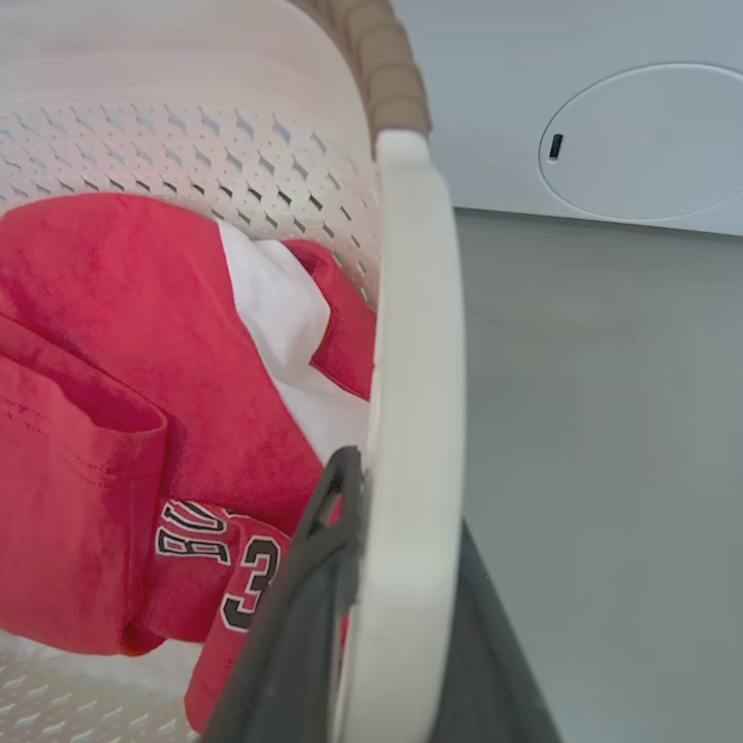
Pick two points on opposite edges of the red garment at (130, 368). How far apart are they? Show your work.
Real size ≈ 14.5 cm
Edge pixels: (28, 637), (190, 213)
Size in the image = √((190 - 28)² + (637 - 213)²) = 454 px
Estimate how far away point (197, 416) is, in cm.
15.9
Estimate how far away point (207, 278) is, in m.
0.163
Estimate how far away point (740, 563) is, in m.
0.183
